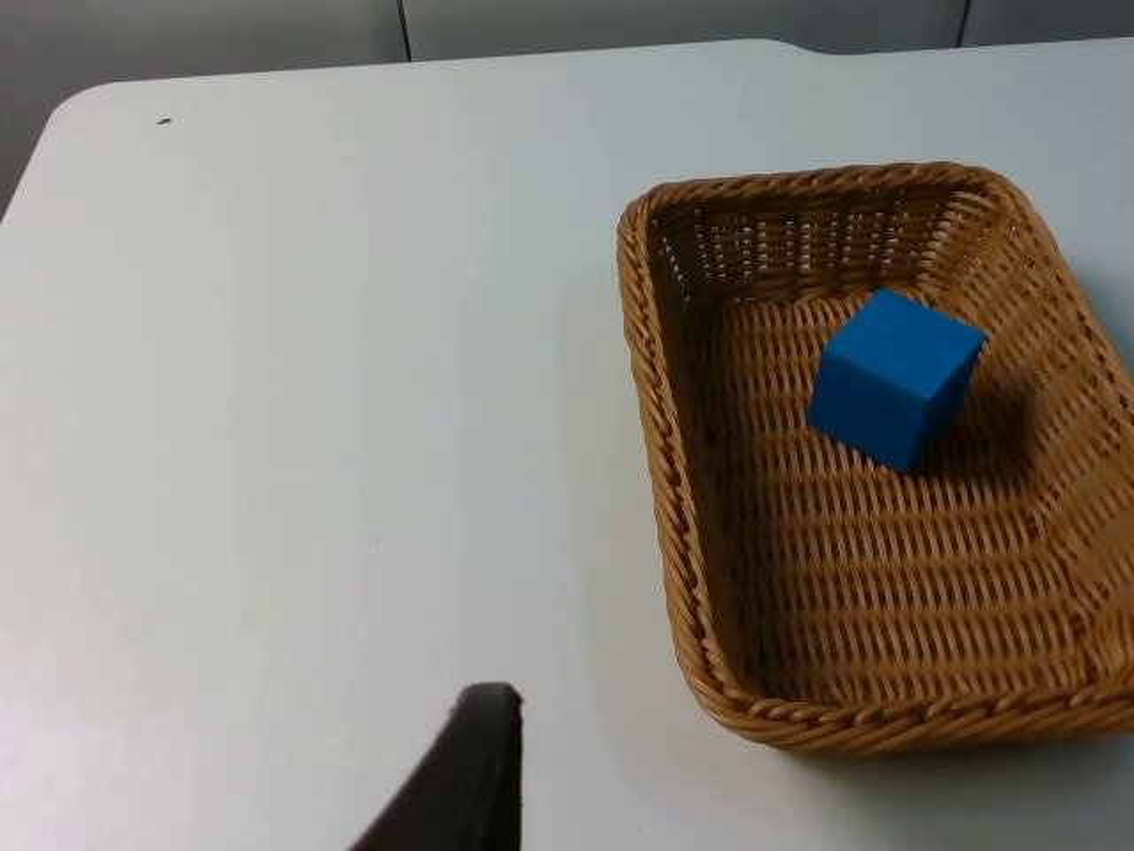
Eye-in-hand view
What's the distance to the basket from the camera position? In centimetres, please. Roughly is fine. 43 centimeters
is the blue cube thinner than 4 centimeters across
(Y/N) N
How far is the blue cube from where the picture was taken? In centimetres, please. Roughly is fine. 46 centimeters
